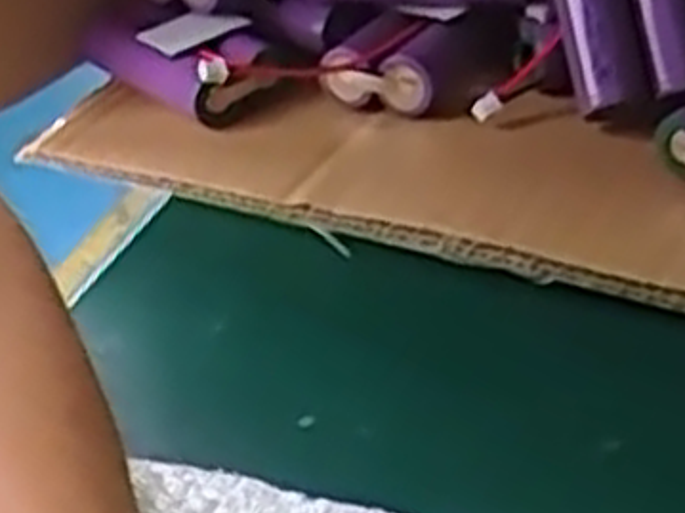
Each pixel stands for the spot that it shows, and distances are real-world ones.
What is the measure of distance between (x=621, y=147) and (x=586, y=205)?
3.2 centimetres

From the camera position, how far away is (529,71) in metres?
0.42

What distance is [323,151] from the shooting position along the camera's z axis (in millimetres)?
419

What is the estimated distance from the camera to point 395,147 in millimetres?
399

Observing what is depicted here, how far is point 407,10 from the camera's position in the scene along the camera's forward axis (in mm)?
428

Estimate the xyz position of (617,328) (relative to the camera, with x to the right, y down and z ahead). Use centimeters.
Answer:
(6.5, 1.8, 34.3)

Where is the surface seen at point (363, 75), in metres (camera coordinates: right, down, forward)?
(0.005, -0.051, 0.407)

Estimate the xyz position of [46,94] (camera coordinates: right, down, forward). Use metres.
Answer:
(-0.099, -0.054, 0.465)

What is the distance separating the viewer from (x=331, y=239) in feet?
1.23

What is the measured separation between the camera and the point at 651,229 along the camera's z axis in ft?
1.17

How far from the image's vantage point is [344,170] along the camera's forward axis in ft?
1.31

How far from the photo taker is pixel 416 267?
365 millimetres

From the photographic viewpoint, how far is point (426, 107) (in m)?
0.41
